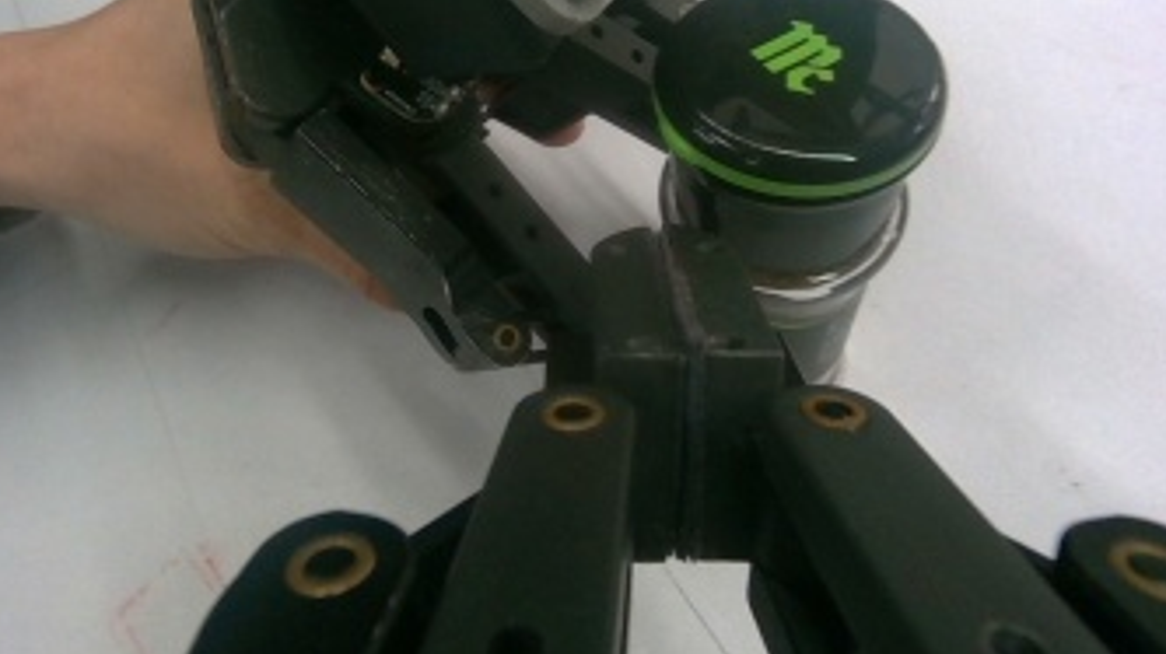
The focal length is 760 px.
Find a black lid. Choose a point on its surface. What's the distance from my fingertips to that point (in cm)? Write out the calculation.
Where the fingertips would meet: at (647, 292), depth ~ 11.2 cm
Black lid: at (796, 64), depth ~ 10.6 cm
Ahead = object depth - fingertip depth = 10.6 - 11.2 = -0.6 cm
Right of the fingertips ~ 2.0 cm
Down from the fingertips ~ -3.2 cm
Straight-line distance = sqrt(ahead**2 + right**2 + down**2) = sqrt((-0.6)**2 + 2.0**2 + (-3.2)**2) = 3.8 cm
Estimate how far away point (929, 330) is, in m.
0.197
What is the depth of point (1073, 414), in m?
0.181
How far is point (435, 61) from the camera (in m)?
0.114
